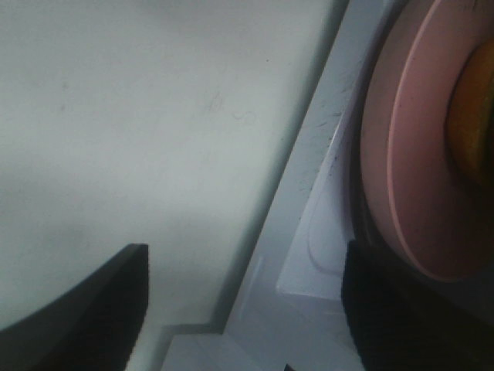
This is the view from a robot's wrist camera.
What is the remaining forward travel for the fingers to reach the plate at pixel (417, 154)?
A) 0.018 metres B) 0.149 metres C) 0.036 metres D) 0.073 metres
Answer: B)
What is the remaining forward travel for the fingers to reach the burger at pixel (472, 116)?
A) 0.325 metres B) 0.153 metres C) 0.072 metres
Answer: B)
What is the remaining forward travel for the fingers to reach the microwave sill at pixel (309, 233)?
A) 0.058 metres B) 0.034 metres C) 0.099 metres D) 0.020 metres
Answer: C)
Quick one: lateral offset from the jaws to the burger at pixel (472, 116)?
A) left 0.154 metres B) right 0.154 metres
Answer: B)
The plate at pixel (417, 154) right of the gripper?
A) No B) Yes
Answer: B)
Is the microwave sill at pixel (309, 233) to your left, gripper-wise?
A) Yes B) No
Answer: B)
